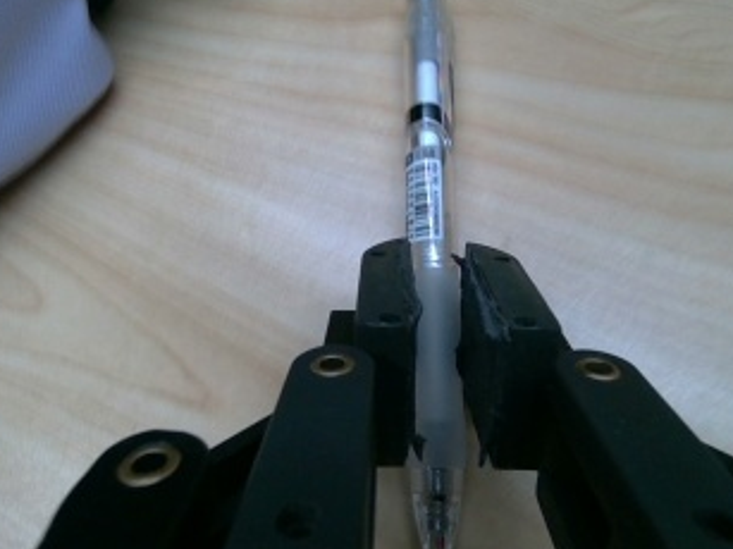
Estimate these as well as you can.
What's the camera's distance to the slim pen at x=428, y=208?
4.0 inches

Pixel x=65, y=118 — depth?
5.3 inches

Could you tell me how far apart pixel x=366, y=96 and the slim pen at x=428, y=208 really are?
2.3 inches

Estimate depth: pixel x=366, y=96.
5.7 inches

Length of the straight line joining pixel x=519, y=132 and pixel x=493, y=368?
3.2 inches

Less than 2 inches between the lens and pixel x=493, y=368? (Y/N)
N

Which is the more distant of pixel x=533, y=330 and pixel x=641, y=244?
pixel x=641, y=244

